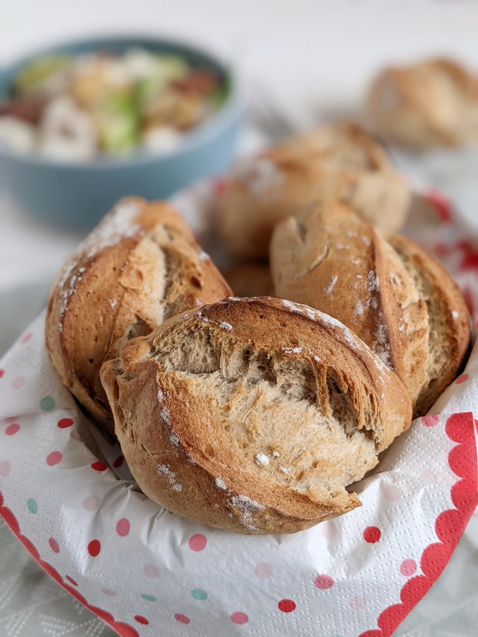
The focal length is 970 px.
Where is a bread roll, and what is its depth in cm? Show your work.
Position in the image: (254, 415)
Edge pixels: (111, 404), (407, 422)
Size in the image = √((407 − 111)² + (422 − 404)²) = 297 px
Physical size ≈ 9.8 cm
Depth = focal length × physical size / size in the image = 970 × 9.8 / 297 = 32.0 cm
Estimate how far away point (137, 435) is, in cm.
31.9
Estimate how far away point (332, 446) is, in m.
0.319
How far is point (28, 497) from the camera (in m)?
0.343
